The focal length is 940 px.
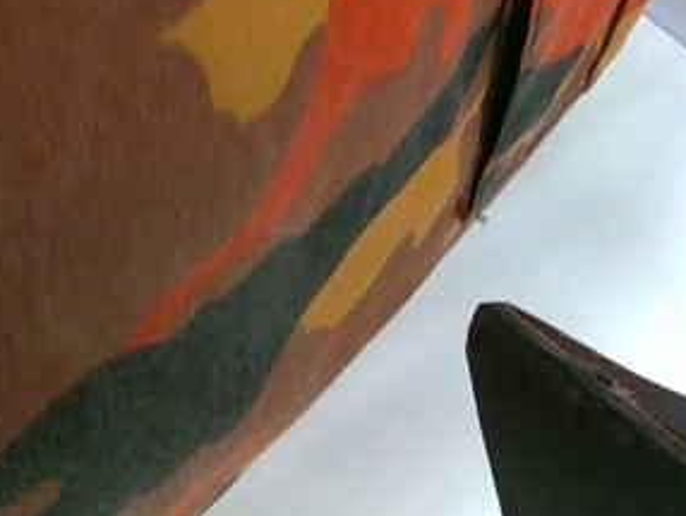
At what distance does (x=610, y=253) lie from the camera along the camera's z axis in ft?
1.551

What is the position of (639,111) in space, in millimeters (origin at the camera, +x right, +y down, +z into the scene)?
(164, -83, 550)

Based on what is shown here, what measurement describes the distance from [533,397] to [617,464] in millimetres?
26

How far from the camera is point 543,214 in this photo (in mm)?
476

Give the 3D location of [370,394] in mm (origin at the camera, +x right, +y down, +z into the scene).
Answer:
(10, 54, 382)

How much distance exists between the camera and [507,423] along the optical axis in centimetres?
14.1

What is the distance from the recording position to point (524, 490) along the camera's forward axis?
5.29 inches

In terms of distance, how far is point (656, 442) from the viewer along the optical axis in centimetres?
9.9

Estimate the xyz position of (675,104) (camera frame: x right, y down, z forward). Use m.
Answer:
(0.189, -0.089, 0.564)

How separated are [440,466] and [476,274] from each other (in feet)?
0.329

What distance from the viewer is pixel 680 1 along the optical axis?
620 mm

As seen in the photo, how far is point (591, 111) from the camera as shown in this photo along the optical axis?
1.763 feet

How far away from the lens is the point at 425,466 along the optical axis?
37.0 cm

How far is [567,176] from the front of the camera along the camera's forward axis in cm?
49.9
